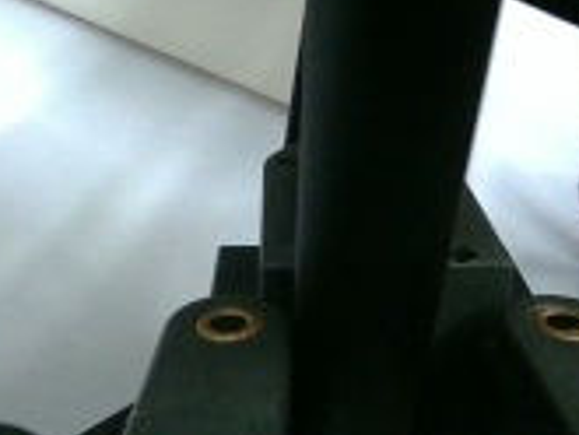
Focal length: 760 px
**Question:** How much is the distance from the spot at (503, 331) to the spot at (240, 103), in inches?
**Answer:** 10.6 in

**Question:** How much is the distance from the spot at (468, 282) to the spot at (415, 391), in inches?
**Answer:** 0.5 in

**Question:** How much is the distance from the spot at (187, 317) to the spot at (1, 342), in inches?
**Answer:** 6.5 in

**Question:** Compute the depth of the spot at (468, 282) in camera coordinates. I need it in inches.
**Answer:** 3.3 in

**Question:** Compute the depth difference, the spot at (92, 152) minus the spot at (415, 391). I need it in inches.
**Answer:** 8.3 in

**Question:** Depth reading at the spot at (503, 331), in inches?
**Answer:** 3.0 in

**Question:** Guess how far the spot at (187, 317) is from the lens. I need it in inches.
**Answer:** 3.1 in

